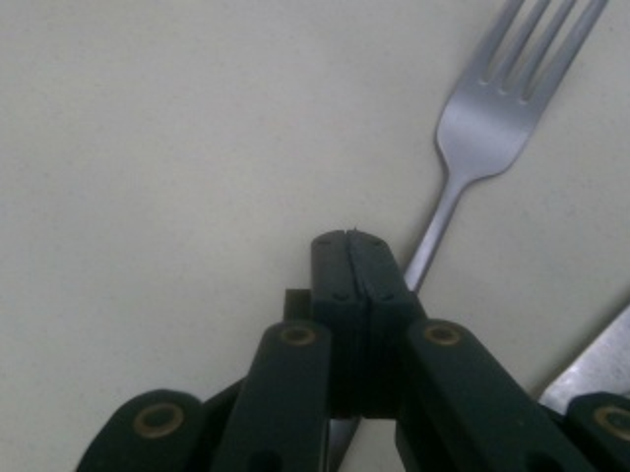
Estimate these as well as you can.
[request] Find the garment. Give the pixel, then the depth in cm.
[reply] Not in frame.
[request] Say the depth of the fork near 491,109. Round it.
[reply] 12cm.
